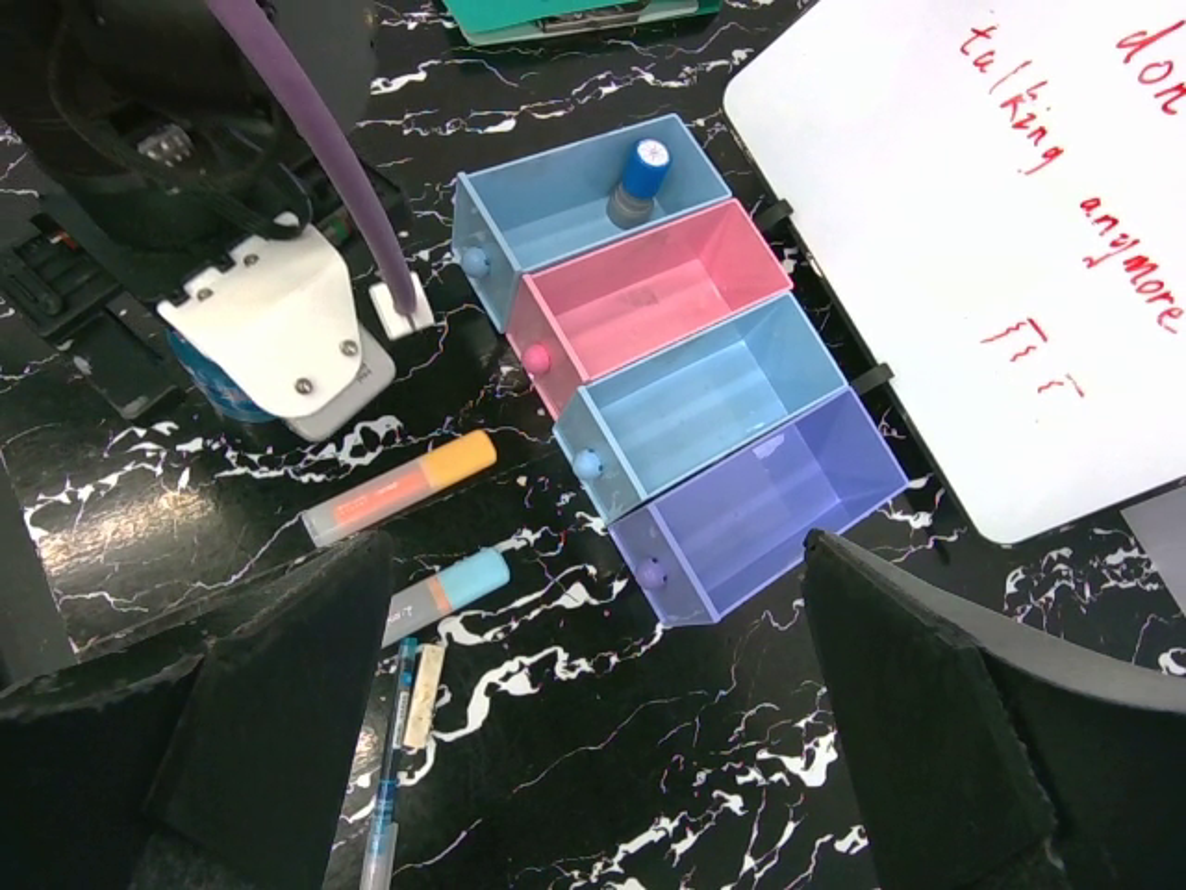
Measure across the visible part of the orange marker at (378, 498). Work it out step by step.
Actual span ≈ 11.6 cm
Endpoints: (309, 531), (492, 445)
Span in the image = √((492 - 309)² + (531 - 445)²) = 202 px
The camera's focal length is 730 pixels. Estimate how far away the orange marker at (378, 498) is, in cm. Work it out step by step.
Distance from the camera = focal length · actual span / span in the image = 730 · 11.6 / 202 = 41.9 cm
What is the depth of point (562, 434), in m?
0.47
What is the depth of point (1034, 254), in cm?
47.7
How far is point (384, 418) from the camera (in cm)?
45.4
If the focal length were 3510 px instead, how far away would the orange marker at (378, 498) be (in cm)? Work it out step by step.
Distance from the camera = focal length · actual span / span in the image = 3510 · 11.6 / 202 = 201.6 cm
